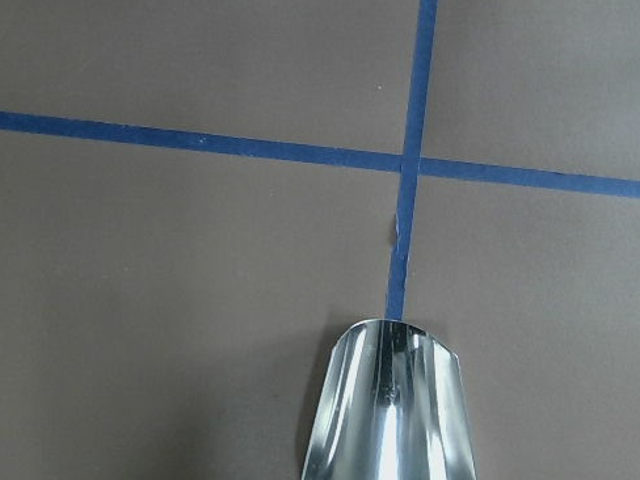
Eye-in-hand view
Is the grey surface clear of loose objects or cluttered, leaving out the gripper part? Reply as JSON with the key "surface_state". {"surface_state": "clear"}
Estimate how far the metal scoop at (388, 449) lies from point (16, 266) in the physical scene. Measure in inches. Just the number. 8.9
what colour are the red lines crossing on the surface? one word Blue
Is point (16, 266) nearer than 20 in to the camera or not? yes
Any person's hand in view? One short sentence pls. No, there's no hand in view.
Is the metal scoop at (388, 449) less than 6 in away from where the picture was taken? no
